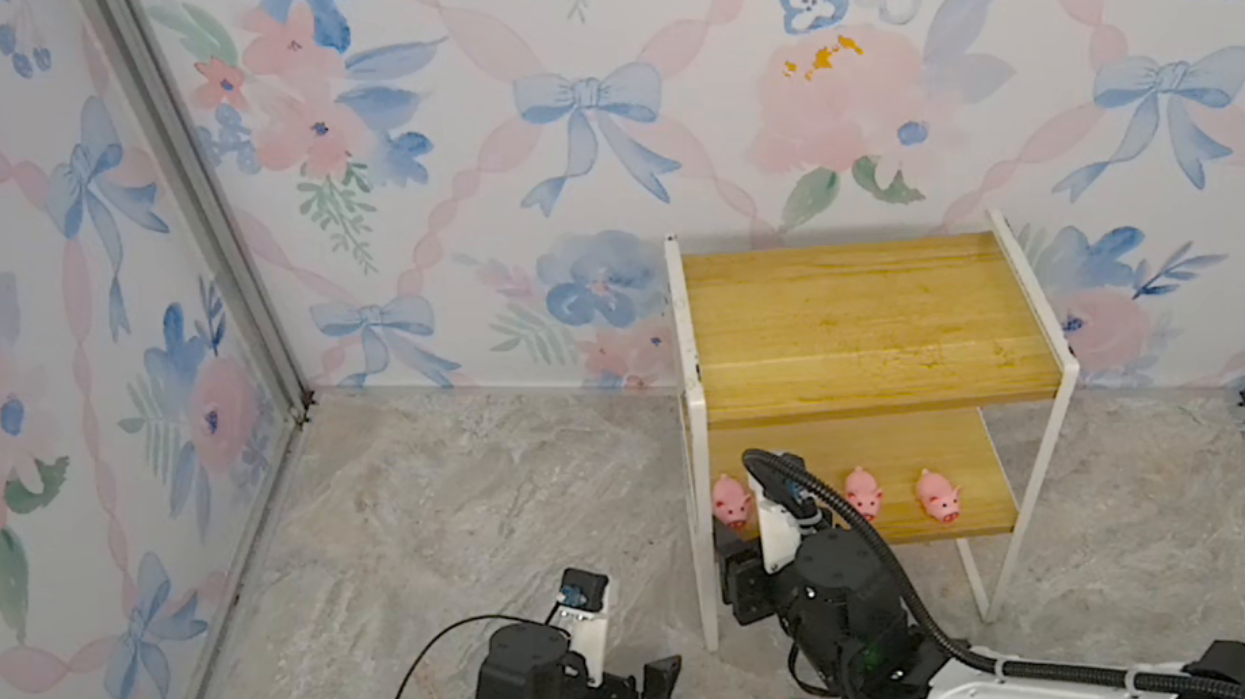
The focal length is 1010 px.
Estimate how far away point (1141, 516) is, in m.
1.118
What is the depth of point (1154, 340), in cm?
120.3
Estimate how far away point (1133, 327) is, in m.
1.181
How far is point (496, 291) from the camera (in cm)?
115.1
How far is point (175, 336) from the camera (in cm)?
101.6
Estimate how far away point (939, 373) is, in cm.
78.2
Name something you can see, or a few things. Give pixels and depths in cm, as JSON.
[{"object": "pink toy pig", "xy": [938, 496], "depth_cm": 89.4}, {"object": "white frame wooden shelf", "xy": [934, 373], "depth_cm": 78.2}]
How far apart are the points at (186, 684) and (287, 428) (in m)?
0.358
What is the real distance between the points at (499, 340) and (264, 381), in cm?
28.3
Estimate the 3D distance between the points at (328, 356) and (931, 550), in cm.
75.0
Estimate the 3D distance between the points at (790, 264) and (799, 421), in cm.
17.0
